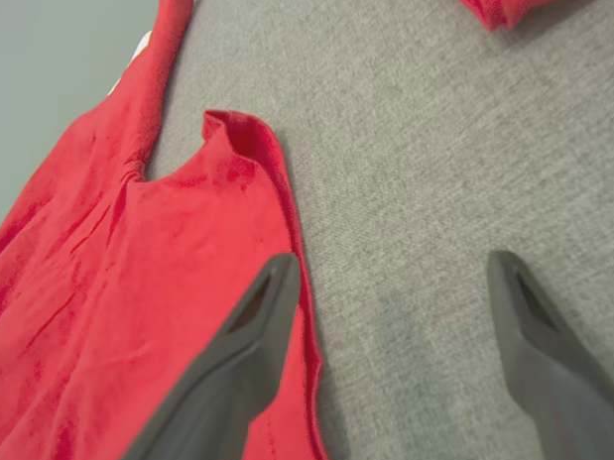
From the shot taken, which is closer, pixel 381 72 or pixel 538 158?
pixel 538 158

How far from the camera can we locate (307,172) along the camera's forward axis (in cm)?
14.9

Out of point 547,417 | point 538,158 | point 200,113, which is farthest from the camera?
point 200,113

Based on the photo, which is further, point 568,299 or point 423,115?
point 423,115

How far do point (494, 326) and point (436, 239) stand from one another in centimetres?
2.6

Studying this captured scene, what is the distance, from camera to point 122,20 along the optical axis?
65.2cm

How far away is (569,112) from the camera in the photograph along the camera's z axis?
9.0 cm

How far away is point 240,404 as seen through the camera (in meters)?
0.08

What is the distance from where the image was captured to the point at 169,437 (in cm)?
6.8

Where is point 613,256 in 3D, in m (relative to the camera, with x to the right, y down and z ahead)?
(0.053, 0.005, 0.078)

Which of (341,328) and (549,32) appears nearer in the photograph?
(549,32)

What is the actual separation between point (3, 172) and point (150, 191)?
758 millimetres

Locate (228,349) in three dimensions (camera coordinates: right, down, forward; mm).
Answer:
(-13, 20, 82)

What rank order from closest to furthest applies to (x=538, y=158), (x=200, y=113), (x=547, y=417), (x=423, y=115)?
1. (x=547, y=417)
2. (x=538, y=158)
3. (x=423, y=115)
4. (x=200, y=113)

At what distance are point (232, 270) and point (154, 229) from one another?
1.78 inches

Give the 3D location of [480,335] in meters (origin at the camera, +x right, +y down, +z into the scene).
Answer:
(0.034, 0.021, 0.093)

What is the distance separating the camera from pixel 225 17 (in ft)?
0.80

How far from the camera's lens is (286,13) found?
7.58 inches

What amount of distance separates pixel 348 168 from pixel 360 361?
0.05m

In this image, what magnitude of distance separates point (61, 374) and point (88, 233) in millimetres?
66

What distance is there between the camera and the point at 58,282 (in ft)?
0.81

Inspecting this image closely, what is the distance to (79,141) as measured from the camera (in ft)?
1.08

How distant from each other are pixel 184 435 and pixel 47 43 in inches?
28.66
